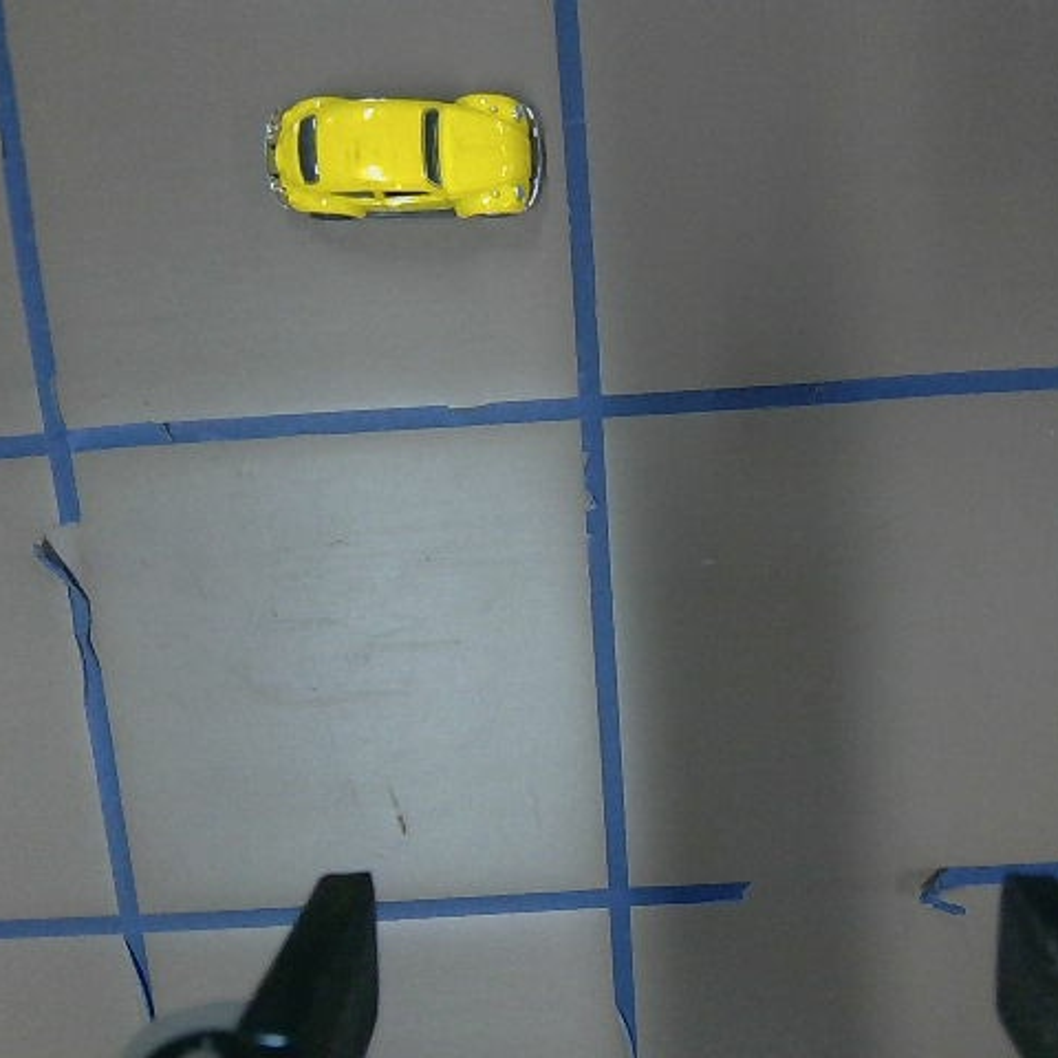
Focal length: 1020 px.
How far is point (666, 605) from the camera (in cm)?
47.4
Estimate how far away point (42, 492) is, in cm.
46.3
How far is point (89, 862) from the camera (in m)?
0.496
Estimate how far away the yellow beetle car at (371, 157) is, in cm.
42.5
